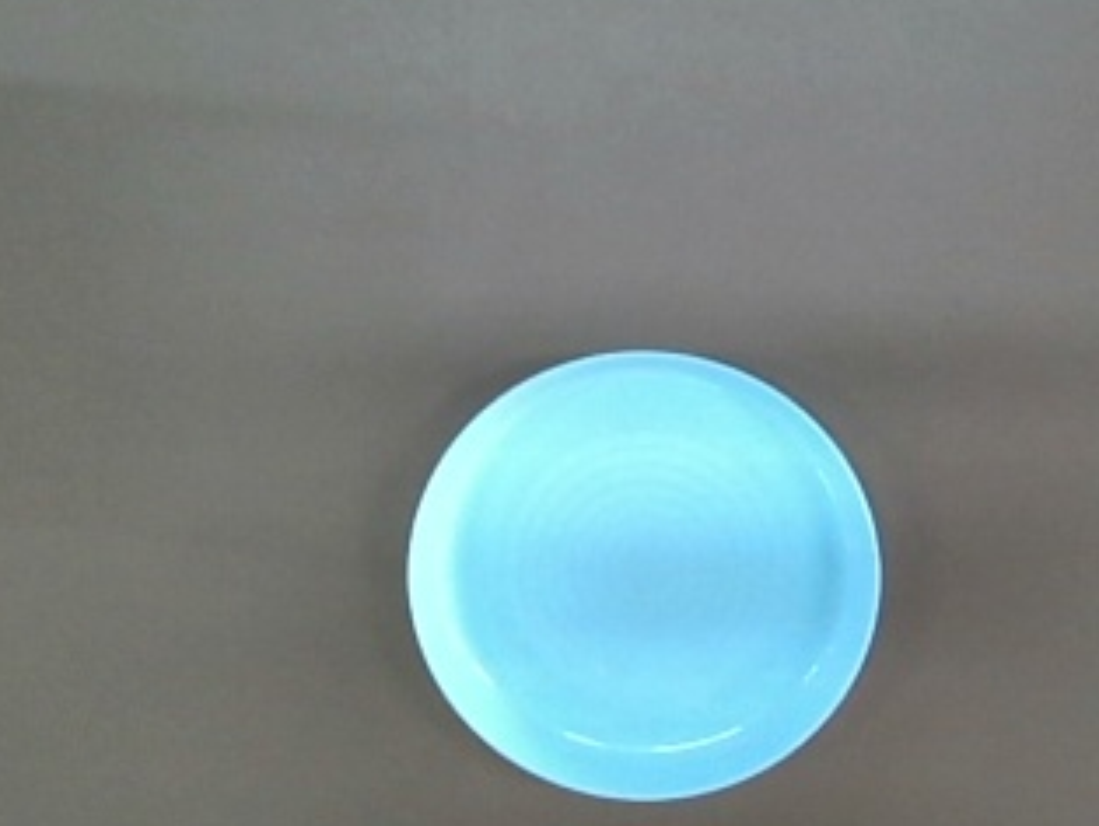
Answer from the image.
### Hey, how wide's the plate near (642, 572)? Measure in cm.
That'd be about 18.4 cm.

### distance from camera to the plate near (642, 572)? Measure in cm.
It's roughly 55.0 cm from the lens.

